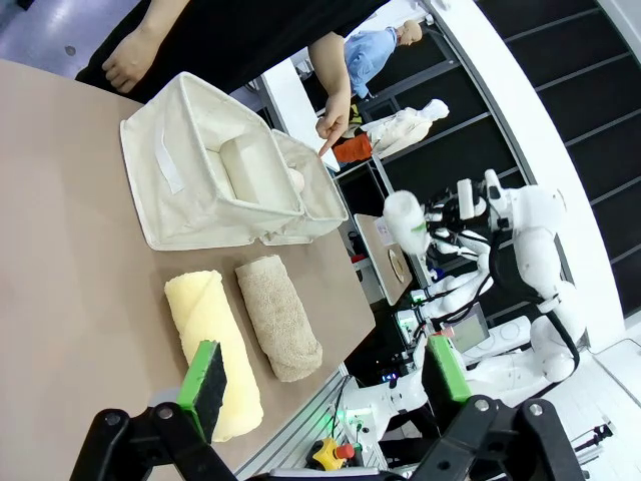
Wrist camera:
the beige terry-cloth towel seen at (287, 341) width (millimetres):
88
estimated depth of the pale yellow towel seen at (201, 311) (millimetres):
417
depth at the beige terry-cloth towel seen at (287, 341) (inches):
22.0
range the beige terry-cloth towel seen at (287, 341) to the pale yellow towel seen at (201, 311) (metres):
0.183
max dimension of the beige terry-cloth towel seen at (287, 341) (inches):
8.0
